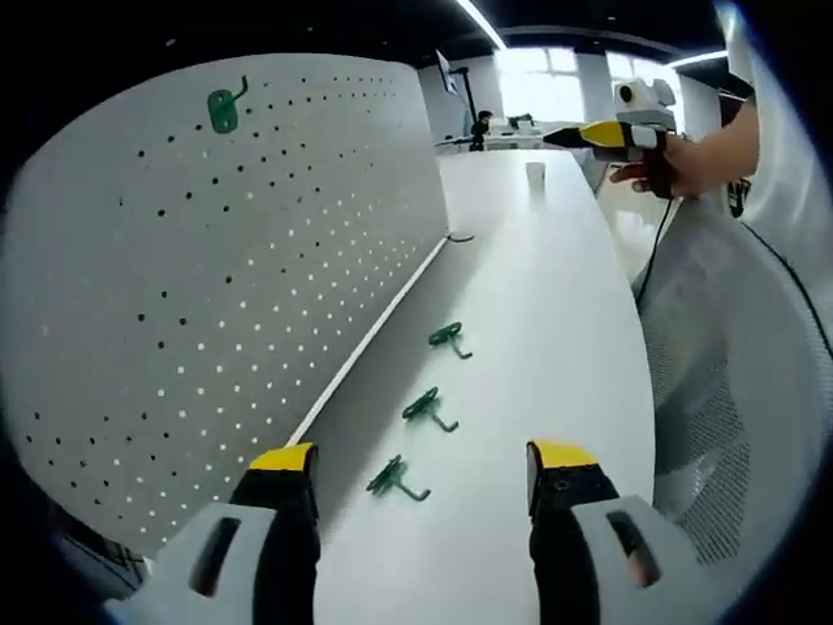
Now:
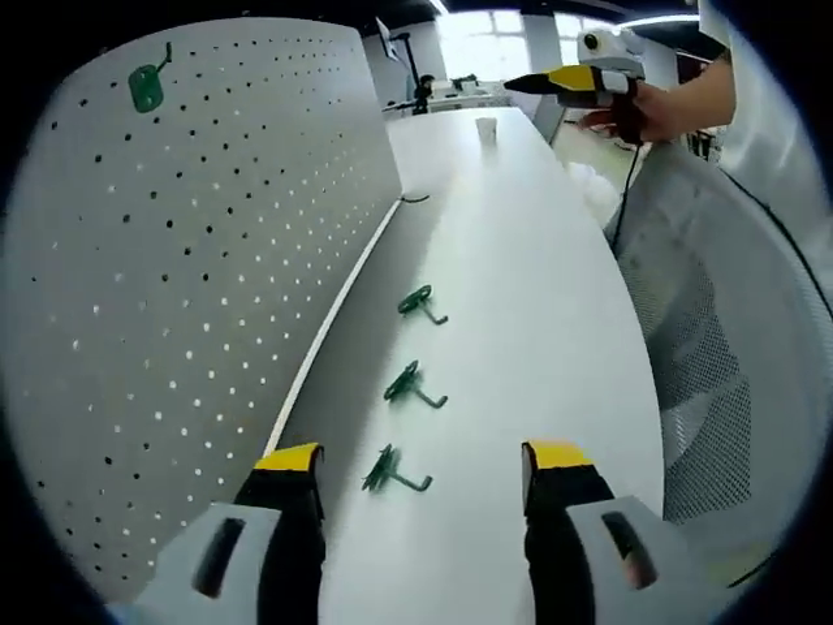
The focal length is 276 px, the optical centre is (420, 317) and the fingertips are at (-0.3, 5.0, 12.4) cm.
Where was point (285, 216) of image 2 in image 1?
[337, 245]
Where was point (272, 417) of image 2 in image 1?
[287, 434]
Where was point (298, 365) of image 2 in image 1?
[319, 392]
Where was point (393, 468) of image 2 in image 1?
[399, 477]
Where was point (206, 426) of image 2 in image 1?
[222, 431]
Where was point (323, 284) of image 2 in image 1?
[355, 320]
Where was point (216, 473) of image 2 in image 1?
[225, 472]
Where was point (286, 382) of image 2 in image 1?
[306, 406]
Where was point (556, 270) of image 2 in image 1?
[580, 317]
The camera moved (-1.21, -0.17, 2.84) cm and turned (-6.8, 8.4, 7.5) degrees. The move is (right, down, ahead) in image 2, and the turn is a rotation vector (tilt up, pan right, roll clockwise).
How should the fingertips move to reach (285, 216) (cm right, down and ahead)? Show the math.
Same point in image 1: (337, 245)
Lens distortion: too large to triangulate
Depth ≈ 23.4 cm
Right of the camera ≈ -13.2 cm
Down from the camera ≈ -9.9 cm
Offset = (right, down, depth) - fingertips = (-13.2, -9.9, 23.4) - (-0.3, 5.0, 12.4) = (-12.9, -14.9, 11.0) cm
Would the fingertips close on that exact spot? no
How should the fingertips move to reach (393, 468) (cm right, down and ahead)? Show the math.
Same point in image 1: (399, 477)
Lens distortion: too large to triangulate
Depth ≈ 19.6 cm
Right of the camera ≈ -2.1 cm
Down from the camera ≈ 12.0 cm
Offset = (right, down, depth) - fingertips = (-2.1, 12.0, 19.6) - (-0.3, 5.0, 12.4) = (-1.8, 7.0, 7.2) cm
Would the fingertips close on that exact spot? no
